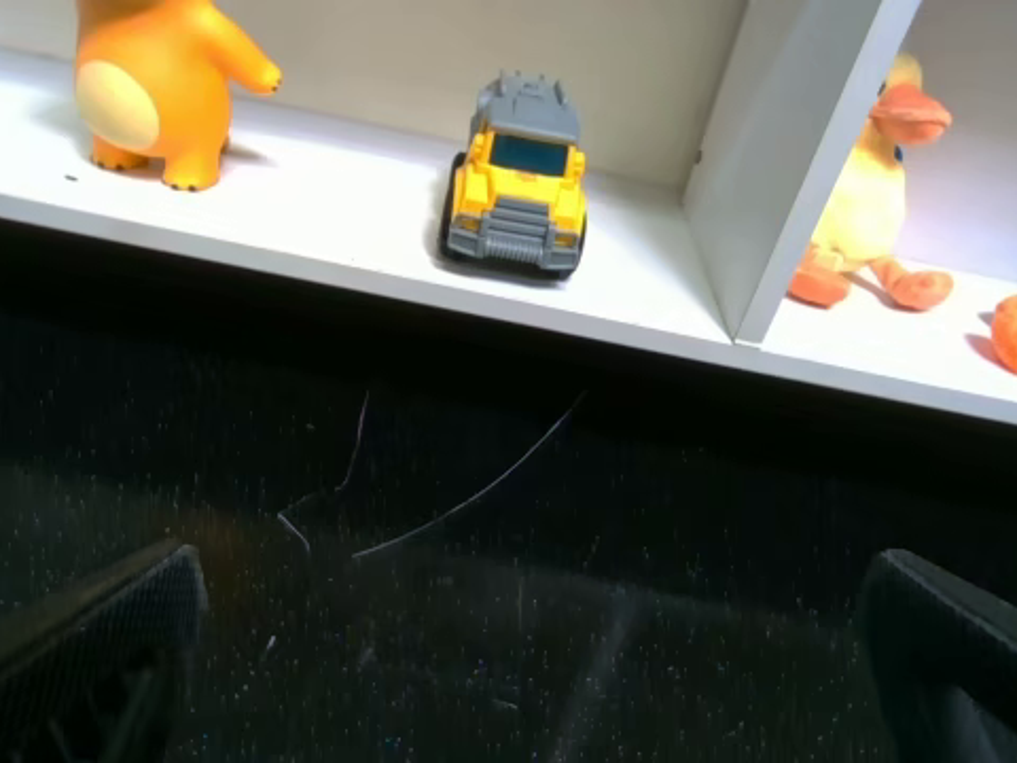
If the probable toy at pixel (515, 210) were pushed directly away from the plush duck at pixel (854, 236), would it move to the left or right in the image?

left

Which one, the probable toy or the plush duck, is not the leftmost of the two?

the plush duck

